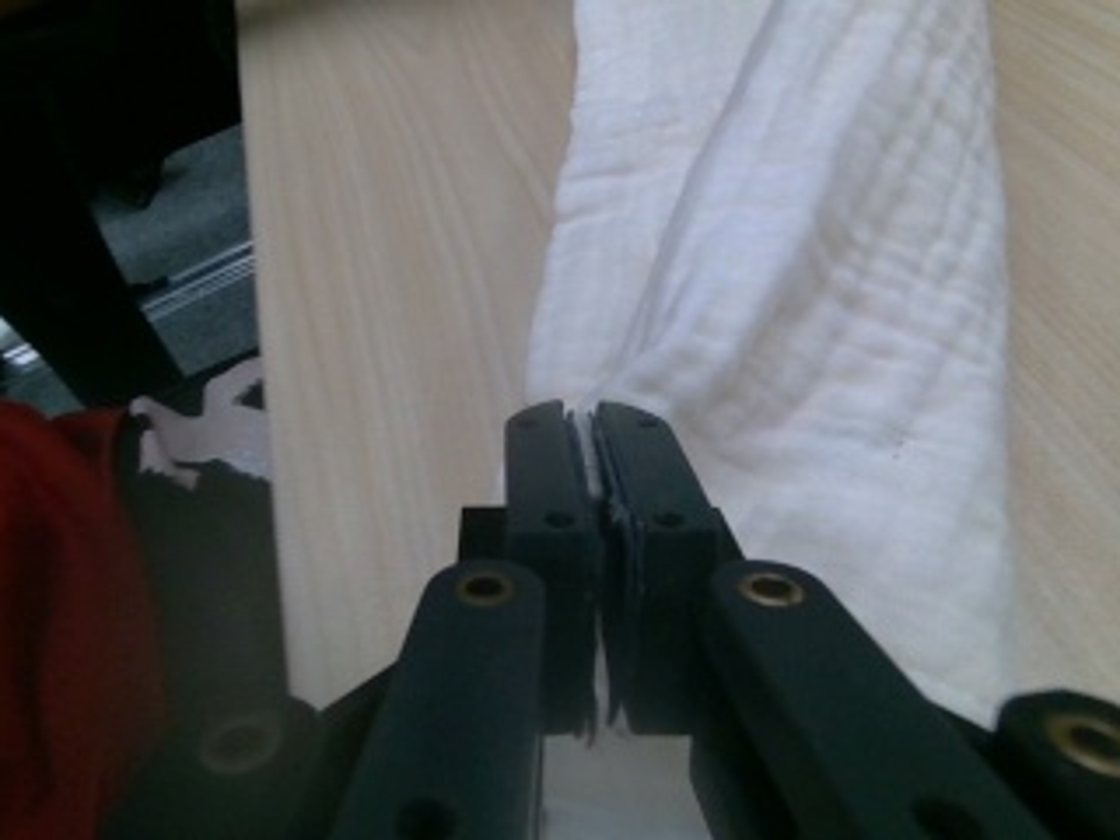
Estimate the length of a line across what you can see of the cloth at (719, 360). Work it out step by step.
Actual size ≈ 8.9 cm
Endpoints: (530, 360), (1002, 360)
Size in the image = 1002 − 530 = 472 px
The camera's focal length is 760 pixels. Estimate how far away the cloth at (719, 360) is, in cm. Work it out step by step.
Depth = focal length × actual size / size in the image = 760 × 8.9 / 472 = 14.3 cm
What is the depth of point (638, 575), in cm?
7.5
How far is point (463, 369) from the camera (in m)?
0.176
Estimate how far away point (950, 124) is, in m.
0.166
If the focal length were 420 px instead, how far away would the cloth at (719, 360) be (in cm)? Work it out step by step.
Depth = focal length × actual size / size in the image = 420 × 8.9 / 472 = 7.9 cm
